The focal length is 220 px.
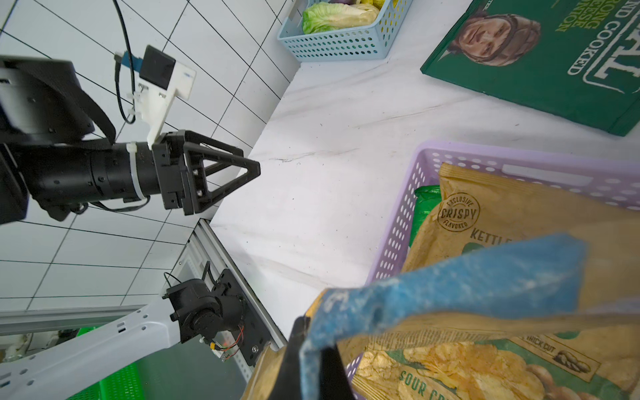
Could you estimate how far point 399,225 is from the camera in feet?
0.984

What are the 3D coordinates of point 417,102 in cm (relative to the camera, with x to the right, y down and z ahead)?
(19.3, -16.6, 40.9)

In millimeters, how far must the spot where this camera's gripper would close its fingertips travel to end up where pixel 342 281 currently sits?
307

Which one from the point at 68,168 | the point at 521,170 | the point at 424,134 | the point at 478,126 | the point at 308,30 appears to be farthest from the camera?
the point at 308,30

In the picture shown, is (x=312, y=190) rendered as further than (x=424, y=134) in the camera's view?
Yes

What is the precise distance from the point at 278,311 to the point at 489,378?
1.070 feet

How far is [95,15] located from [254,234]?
18.46 inches

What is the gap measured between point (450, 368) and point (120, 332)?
420 millimetres

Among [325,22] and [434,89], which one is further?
[325,22]

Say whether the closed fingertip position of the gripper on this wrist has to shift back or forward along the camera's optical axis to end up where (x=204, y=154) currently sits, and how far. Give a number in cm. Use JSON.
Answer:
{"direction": "forward", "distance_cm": 12.7}

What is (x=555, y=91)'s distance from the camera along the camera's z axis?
29.8 cm

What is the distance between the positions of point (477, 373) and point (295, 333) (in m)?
0.262

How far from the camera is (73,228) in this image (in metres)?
0.472

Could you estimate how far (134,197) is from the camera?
0.775ft

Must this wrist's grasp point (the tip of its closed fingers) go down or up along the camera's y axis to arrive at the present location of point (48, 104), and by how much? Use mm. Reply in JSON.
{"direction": "up", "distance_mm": 123}

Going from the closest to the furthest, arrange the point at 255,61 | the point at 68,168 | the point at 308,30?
the point at 68,168 → the point at 308,30 → the point at 255,61

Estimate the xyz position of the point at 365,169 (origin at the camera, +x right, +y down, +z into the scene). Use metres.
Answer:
(0.101, -0.054, 0.426)

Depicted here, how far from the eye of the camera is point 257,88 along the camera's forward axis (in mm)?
624

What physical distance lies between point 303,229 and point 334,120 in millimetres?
237

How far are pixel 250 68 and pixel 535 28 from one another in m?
0.565

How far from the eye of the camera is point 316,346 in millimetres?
73

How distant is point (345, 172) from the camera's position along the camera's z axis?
1.469 feet

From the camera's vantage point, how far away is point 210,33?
50.7 cm

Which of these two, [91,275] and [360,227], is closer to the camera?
[360,227]

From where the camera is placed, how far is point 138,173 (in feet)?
0.736

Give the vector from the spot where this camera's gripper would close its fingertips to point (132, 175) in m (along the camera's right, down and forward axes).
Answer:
(-0.179, -0.074, 0.128)

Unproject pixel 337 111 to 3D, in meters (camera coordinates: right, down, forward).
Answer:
(0.057, -0.187, 0.508)
